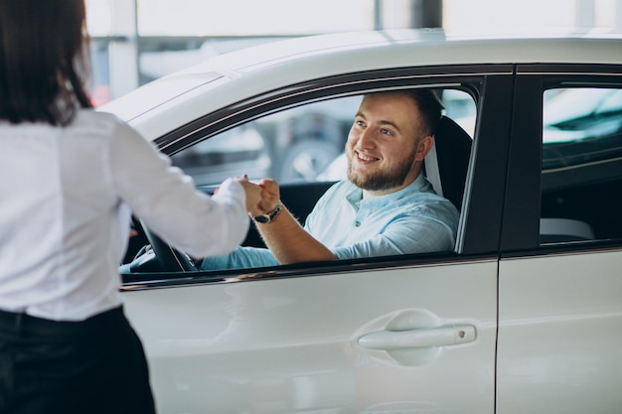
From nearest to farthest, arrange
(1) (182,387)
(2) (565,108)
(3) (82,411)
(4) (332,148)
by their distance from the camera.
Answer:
1. (3) (82,411)
2. (1) (182,387)
3. (2) (565,108)
4. (4) (332,148)

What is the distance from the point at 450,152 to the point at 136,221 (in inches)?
40.2

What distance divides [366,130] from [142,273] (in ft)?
3.31

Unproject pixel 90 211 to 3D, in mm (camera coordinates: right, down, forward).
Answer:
(-406, 9, 1721)

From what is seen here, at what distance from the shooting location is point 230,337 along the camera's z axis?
7.63 ft

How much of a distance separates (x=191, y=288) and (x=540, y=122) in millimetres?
1029

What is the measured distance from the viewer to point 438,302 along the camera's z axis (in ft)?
7.89

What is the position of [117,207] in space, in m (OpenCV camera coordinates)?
(-0.37, 0.00, 1.80)

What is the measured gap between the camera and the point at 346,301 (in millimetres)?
2379

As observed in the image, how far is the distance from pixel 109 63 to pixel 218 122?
8.70m

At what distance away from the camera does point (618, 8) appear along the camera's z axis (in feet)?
31.0

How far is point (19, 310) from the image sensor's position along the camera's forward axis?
1.73 metres

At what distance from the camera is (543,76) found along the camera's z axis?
2.53 meters

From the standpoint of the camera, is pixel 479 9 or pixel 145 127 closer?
pixel 145 127

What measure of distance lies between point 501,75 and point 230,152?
26.4ft

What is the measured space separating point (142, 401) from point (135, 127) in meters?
0.79

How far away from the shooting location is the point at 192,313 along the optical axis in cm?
232

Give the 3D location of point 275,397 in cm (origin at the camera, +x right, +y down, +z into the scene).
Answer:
(-9, 48, 233)

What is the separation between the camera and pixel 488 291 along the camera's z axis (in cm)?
242

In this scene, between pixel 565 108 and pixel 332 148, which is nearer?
pixel 565 108

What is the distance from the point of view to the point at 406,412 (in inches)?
94.5

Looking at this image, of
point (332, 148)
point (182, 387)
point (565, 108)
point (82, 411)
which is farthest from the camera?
point (332, 148)
